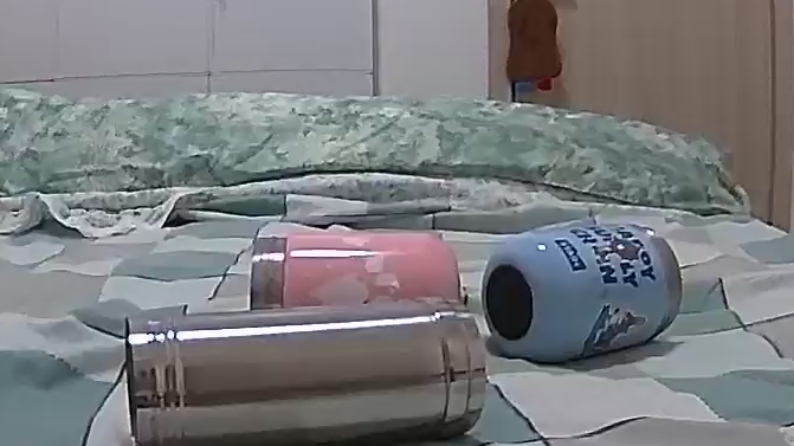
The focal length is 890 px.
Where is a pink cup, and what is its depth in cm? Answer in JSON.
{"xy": [357, 270], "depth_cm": 48.8}
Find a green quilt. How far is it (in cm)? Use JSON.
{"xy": [162, 146], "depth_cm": 118.4}
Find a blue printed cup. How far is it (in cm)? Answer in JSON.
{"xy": [585, 288], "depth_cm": 49.8}
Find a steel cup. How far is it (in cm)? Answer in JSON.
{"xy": [307, 386], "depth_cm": 36.1}
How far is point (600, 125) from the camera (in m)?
1.225
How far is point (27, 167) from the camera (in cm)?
121.2
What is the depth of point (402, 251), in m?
0.497
